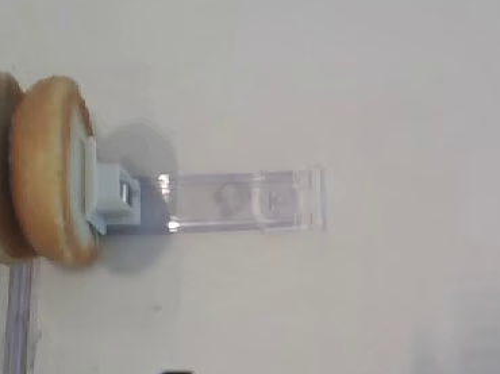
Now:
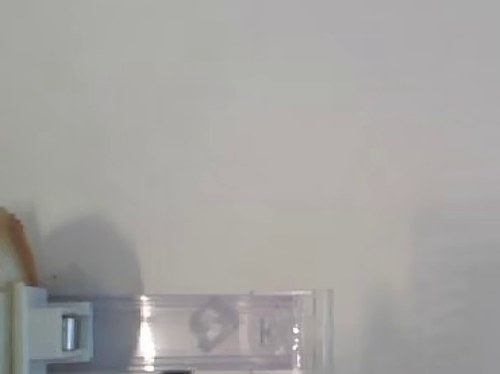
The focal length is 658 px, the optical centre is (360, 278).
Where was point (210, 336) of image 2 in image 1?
[229, 206]
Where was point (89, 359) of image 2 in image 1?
[138, 223]
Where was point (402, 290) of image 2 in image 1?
[377, 165]
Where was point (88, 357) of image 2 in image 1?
[137, 220]
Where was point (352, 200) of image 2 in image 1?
[335, 100]
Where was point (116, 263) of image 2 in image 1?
[157, 154]
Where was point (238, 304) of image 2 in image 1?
[251, 180]
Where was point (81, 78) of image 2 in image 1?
[129, 24]
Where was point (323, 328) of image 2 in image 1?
[317, 196]
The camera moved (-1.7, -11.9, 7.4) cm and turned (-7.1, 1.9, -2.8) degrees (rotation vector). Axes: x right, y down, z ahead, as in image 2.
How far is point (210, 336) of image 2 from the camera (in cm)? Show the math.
Same point in image 1: (229, 206)
Lens distortion: small
Without the rotation = (229, 206) rotated by (7.1, -1.9, 2.8) degrees = (209, 114)
Shift in y = 114 - 336 = -222 px
Pixels from centre = 114 - 278 = -164 px
Depth = (focal length * move down - pixels from centre * move ahead) / shift = (658 * (-11.9) - (-164) * 7.4) / (-222) = (-7830.2 - (-1213.6)) / (-222) = -6616.6 / (-222) = 29.8 cm
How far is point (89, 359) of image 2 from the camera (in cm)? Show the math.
Same point in image 1: (138, 223)
Lens distortion: small
Without the rotation = (138, 223) rotated by (7.1, -1.9, 2.8) degrees = (114, 127)
Shift in y = 127 - 359 = -232 px
Pixels from centre = 127 - 278 = -151 px
Depth = (focal length * move down - pixels from centre * move ahead) / shift = (658 * (-11.9) - (-151) * 7.4) / (-232) = (-7830.2 - (-1117.4)) / (-232) = -6712.8 / (-232) = 28.9 cm
